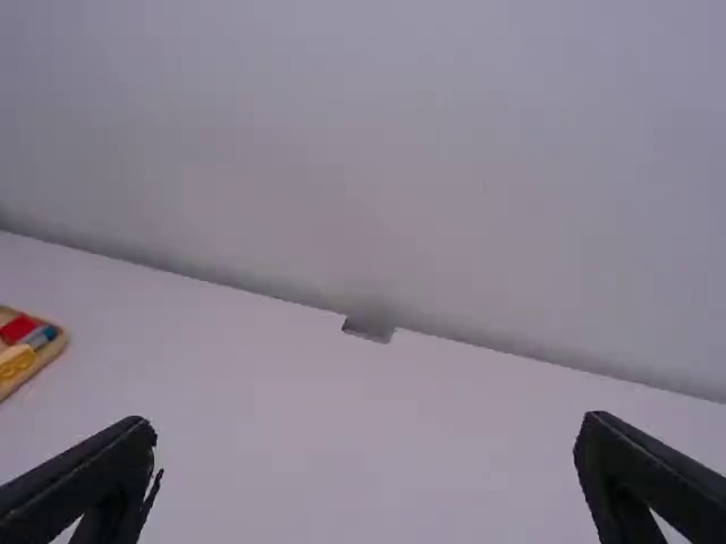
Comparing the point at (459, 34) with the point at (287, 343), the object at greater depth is the point at (287, 343).
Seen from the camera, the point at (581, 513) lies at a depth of 15.1 inches.
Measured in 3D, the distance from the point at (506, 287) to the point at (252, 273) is 13.9 inches.
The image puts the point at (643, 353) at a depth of 19.3 inches.
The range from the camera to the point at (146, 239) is 27.1 inches.
